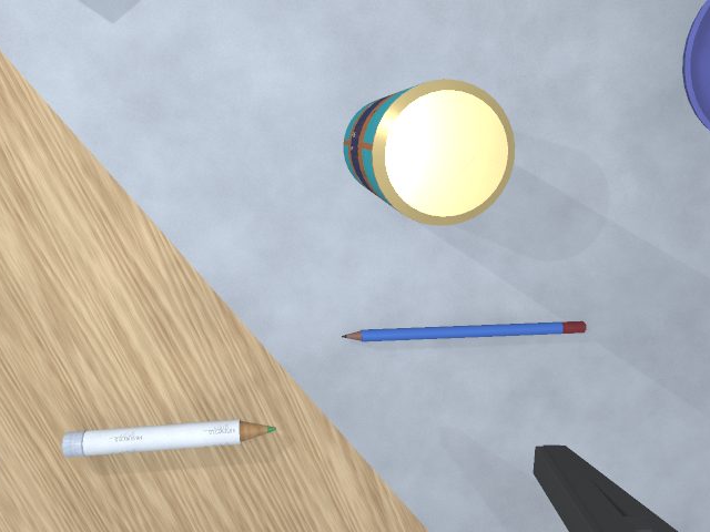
<question>I want to know how far the pen @ (x=467, y=331) is from the camera. Use cm. Format: JSON</question>
<answer>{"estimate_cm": 38.5}</answer>
<question>How far away does the marker @ (x=160, y=437) sit from the point where this was shot (cm)? Format: JSON</question>
<answer>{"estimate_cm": 37.3}</answer>
<question>How far from the camera would you say the can @ (x=433, y=151) is (cm)? Format: JSON</question>
<answer>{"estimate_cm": 23.4}</answer>
<question>depth of the surface at (x=566, y=197)
Use cm. Format: JSON</question>
<answer>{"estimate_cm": 38.2}</answer>
<question>Need depth of the surface at (x=50, y=490) from the camera. Use cm. Format: JSON</question>
<answer>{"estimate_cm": 38.7}</answer>
<question>Give the depth of the surface at (x=426, y=461) relative to the camera. Use cm. Format: JSON</question>
<answer>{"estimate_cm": 40.7}</answer>
<question>Please tell me the depth of the surface at (x=49, y=531) as seen from the camera. Use cm. Format: JSON</question>
<answer>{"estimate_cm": 39.3}</answer>
